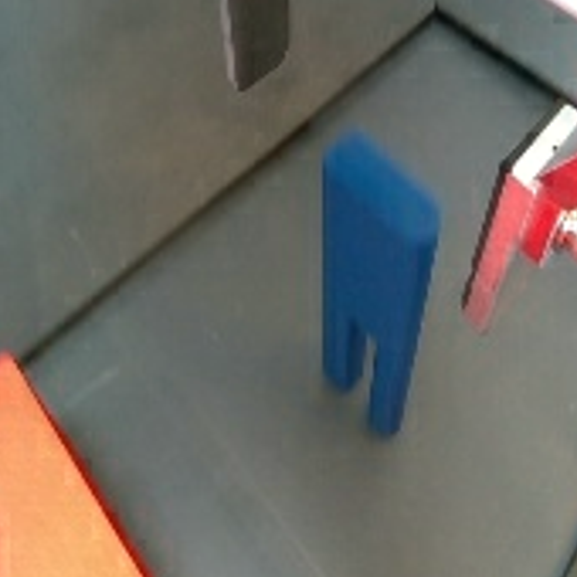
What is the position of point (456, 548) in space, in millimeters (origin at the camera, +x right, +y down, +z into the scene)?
(65, 76, 204)

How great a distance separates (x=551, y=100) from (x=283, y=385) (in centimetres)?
22.0

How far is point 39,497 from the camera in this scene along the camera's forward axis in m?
0.17

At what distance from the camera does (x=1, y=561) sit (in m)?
0.16

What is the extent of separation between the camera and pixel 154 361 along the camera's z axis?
0.25 m

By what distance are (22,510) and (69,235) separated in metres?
0.11

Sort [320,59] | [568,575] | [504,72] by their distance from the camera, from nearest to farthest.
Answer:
[568,575] → [320,59] → [504,72]

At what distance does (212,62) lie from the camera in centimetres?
27.8

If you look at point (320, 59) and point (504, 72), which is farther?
point (504, 72)

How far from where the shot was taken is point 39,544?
16.4cm

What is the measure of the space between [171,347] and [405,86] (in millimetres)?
188

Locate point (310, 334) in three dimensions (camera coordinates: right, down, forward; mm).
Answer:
(11, 16, 251)

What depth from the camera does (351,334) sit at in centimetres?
20.7

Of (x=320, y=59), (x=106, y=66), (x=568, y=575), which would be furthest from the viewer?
(x=320, y=59)

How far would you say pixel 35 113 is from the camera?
0.24 m

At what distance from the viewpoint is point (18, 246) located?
0.792 ft

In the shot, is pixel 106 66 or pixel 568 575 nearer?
pixel 568 575

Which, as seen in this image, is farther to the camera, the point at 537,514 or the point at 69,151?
the point at 69,151

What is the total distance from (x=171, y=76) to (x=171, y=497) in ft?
0.50

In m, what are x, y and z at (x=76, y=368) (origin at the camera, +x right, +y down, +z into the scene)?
(-0.096, 0.027, 0.249)

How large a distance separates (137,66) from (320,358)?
5.42 inches

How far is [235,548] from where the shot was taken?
0.21m

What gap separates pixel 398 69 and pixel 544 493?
212mm
